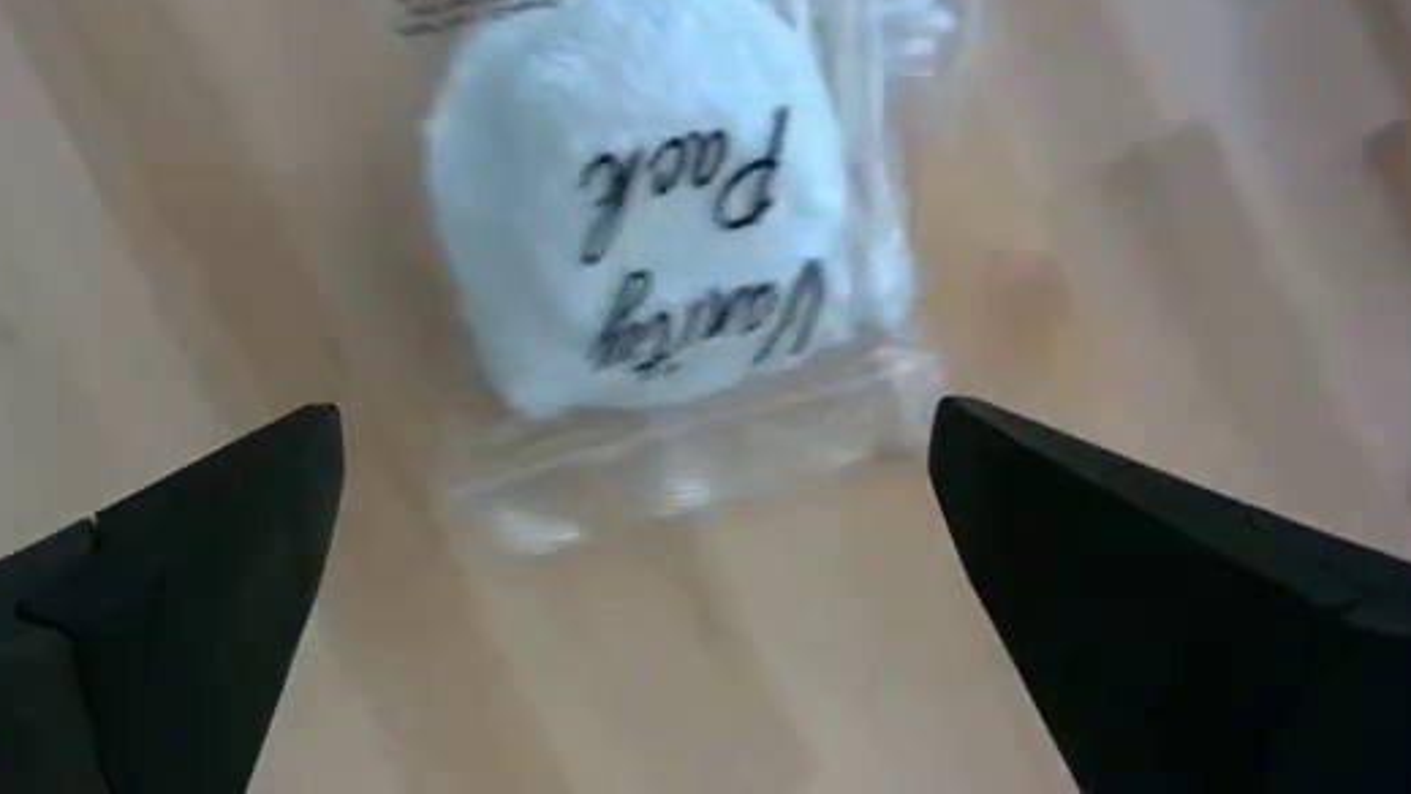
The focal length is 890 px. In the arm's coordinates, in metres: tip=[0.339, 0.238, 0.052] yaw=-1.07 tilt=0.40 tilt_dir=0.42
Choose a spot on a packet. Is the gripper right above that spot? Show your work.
Packet: pixel (662, 199)
Where the gripper would land: (625, 414)
Error right in the image ~ 0.004 m
Error up in the image ~ 0.037 m
Image right, in the arm's axes = (cos(yaw), sin(yaw)) = (cos(-1.07), sin(-1.07)) = (0.480, -0.877)
Image up, in the arm's axes = (-sin(yaw), cos(yaw)) = (0.877, 0.480)
Move = error right * image right + error up * image up = 0.004 * (0.480, -0.877) + 0.037 * (0.877, 0.480) = (0.034, 0.014) m
New position = tip + move = (0.339, 0.238) + (0.034, 0.014) = (0.373, 0.252) m
Distance to move = sqrt(0.034**2 + 0.014**2) = 0.037 m
Lined up (within 0.02 m)? 0.037 >= 0.02, so no
